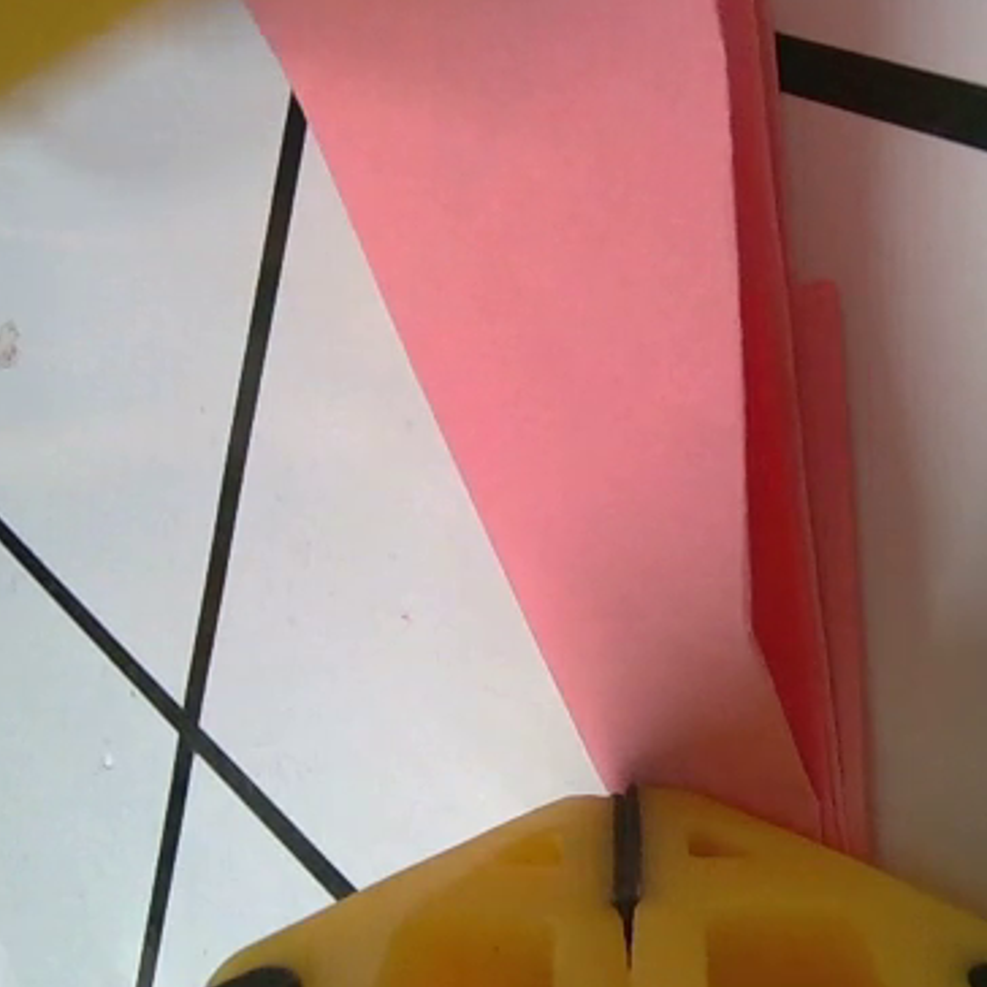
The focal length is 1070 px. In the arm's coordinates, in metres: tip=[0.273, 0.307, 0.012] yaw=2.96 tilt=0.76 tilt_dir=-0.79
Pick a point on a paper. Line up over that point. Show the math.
Paper: at (519, 39)
Spot straight below the gripper: (654, 840)
Error right in the image ≈ -0.009 m
Error up in the image ≈ 0.072 m
Image right, in the arm's axes = (cos(yaw), sin(yaw)) = (cos(2.96), sin(2.96)) = (-0.984, 0.181)
Image up, in the arm's axes = (-sin(yaw), cos(yaw)) = (-0.181, -0.984)
Move = error right · image right + error up · image up = -0.009 · (-0.984, 0.181) + 0.072 · (-0.181, -0.984) = (-0.004, -0.072) m
Goal = tip + move = (0.273, 0.307) + (-0.004, -0.072) = (0.269, 0.235) m
Distance to move = √((-0.004)² + (-0.072)²) = 0.072 m
Lined up before the move (within 0.02 m)? 0.072 ≥ 0.02, so no
